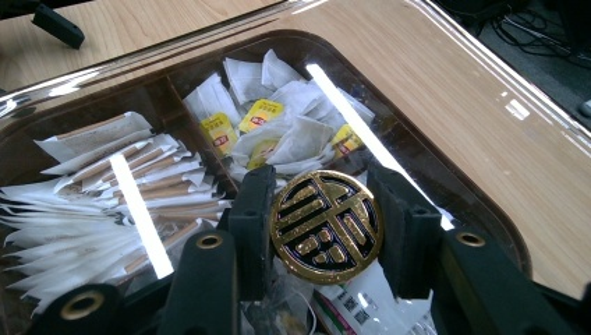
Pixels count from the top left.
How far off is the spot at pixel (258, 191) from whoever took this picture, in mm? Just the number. 85
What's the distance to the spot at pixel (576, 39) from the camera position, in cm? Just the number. 132.1
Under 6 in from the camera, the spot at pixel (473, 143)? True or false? False.
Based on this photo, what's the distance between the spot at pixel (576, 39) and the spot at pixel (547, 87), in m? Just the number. 0.270
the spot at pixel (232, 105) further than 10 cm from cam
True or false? True.
